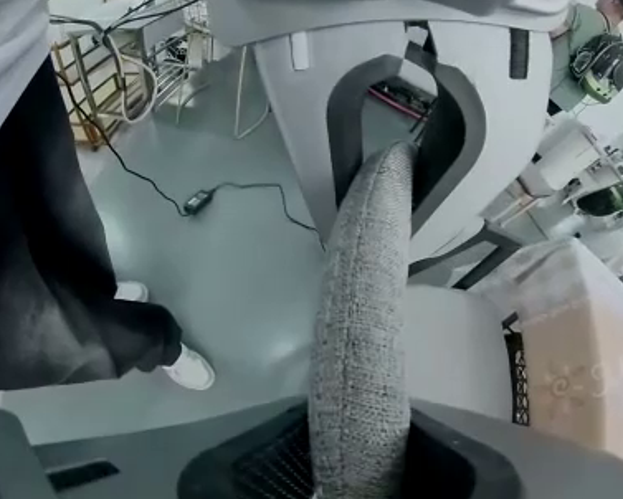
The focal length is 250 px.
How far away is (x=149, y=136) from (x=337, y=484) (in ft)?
4.931

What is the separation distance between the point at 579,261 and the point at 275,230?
979mm

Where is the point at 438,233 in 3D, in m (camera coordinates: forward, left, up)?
(0.100, -0.055, 0.008)

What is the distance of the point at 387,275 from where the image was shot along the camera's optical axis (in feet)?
0.297

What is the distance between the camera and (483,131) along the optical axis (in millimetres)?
65

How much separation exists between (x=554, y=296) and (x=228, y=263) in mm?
990

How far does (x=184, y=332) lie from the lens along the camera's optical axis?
77.9 cm

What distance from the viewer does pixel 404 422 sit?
2.66 inches

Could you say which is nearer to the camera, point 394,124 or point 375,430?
point 375,430

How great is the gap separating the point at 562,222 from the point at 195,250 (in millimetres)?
3206

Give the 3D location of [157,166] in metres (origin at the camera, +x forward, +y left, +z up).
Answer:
(1.062, 0.704, 0.383)

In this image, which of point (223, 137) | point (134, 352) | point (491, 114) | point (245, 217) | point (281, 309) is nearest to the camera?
point (491, 114)

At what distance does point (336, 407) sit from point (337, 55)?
11.1 cm

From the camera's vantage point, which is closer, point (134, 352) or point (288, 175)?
point (134, 352)

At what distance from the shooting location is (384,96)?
1.622 metres

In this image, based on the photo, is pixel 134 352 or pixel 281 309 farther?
pixel 281 309

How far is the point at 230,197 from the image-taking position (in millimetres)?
1049

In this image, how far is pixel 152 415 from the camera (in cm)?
63.6

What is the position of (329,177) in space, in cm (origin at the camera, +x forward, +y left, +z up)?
(10.1, -0.7, 3.0)

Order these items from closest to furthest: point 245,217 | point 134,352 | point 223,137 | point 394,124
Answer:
1. point 134,352
2. point 245,217
3. point 223,137
4. point 394,124

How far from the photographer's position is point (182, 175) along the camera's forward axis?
1058mm

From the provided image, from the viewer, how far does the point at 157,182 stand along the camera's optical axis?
1.024 m

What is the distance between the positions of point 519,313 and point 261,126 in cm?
137.6
